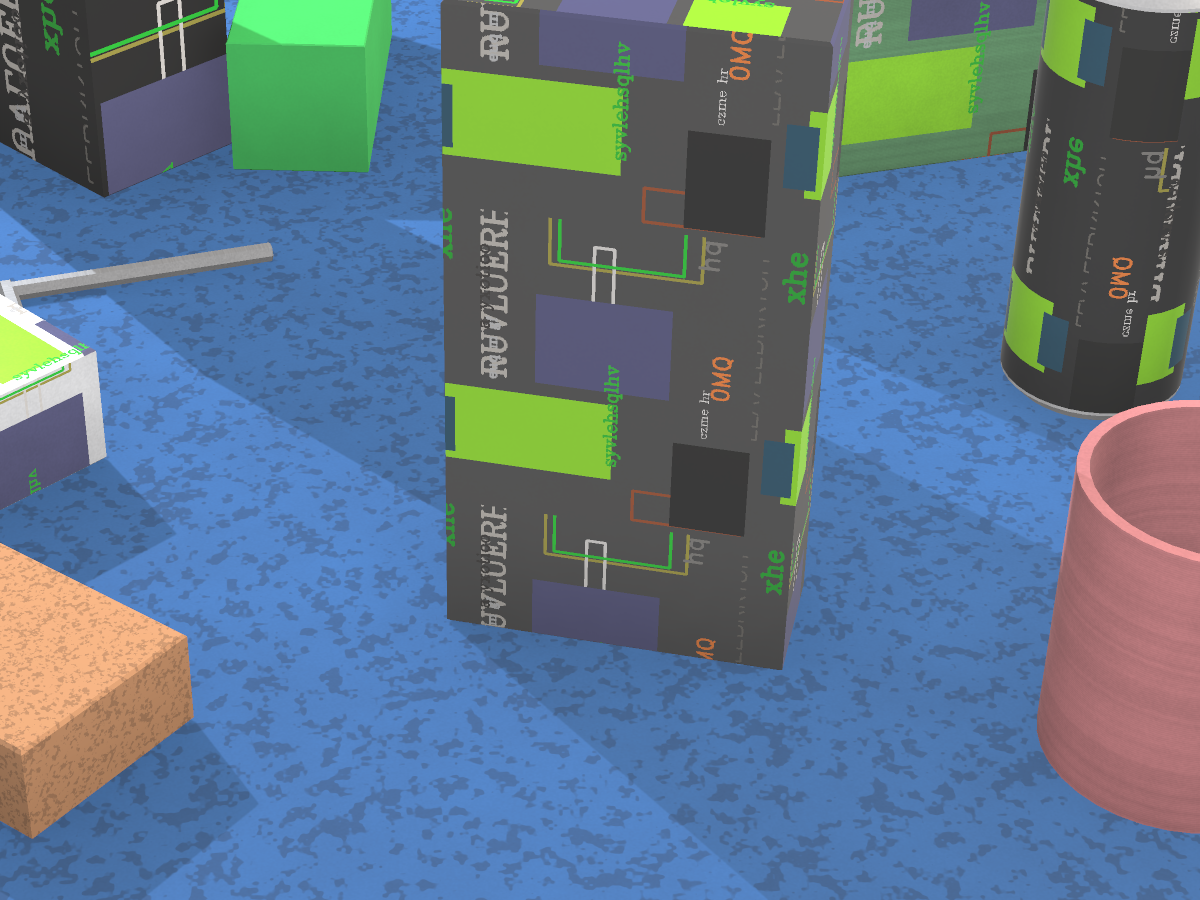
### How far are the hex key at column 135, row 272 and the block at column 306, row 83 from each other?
9 centimetres

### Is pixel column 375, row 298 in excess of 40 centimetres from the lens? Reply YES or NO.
YES

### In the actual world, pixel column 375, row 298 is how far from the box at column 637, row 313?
21 centimetres

